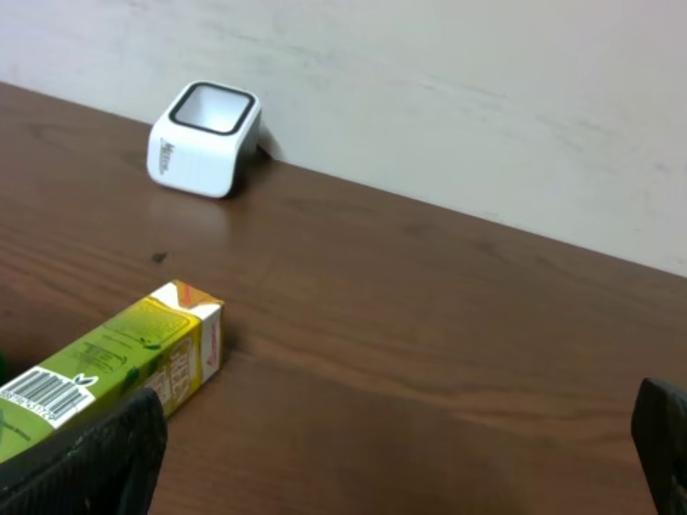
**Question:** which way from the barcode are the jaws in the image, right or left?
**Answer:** Right.

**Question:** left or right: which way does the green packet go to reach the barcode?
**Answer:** Left.

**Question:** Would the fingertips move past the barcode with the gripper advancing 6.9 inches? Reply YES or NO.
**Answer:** YES.

